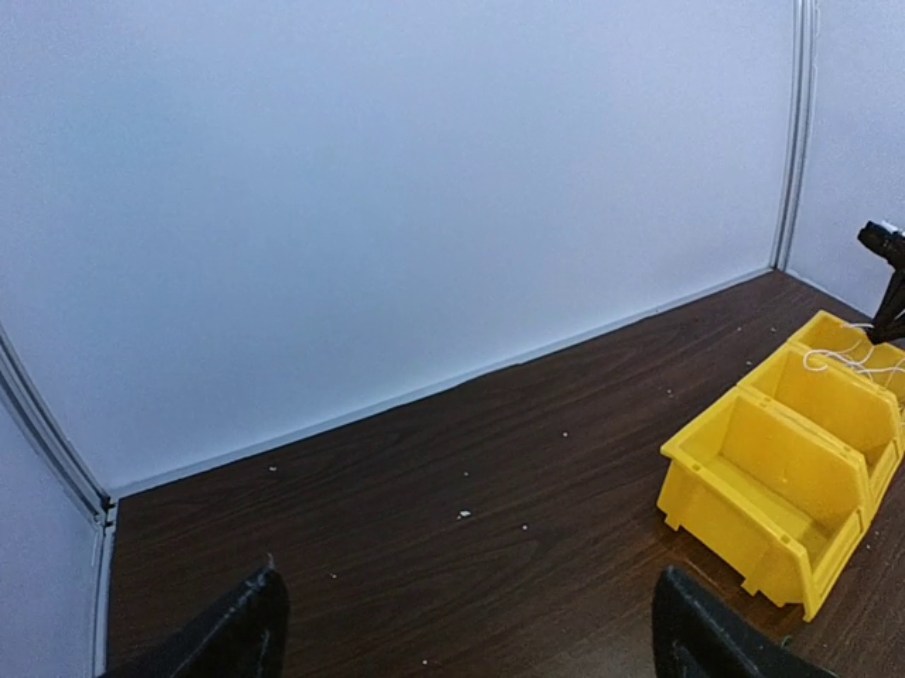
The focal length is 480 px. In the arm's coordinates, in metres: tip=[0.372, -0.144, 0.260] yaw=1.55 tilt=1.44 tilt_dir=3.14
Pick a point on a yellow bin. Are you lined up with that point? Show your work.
Yellow bin: pixel (781, 473)
Going straight down, the gripper lands: below the picture
Gap right in the picture ≈ 0.263 m
Gap up in the picture ≈ 0.202 m
Picture right, in the arm's axes = (cos(yaw), sin(yaw)) = (cos(1.55), sin(1.55)) = (0.021, 1.000)
Picture up, in the arm's axes = (-sin(yaw), cos(yaw)) = (-1.000, 0.021)
Move = gap right × picture right + gap up × picture up = 0.263 × (0.021, 1.000) + 0.202 × (-1.000, 0.021) = (-0.196, 0.267) m
Goal = tip + move = (0.372, -0.144) + (-0.196, 0.267) = (0.176, 0.123) m
Distance to move = √((-0.196)² + 0.267²) = 0.331 m
Lined up (within 0.02 m)? 0.331 ≥ 0.02, so no
